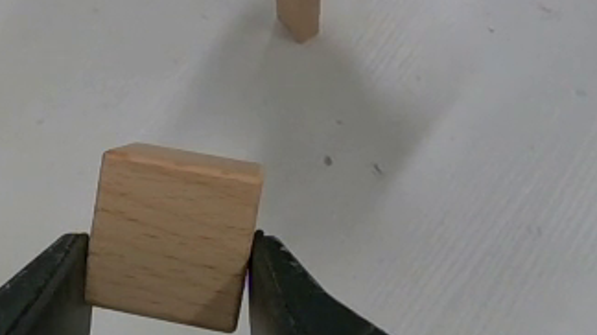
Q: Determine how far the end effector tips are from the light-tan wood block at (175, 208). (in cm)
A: 1.3cm
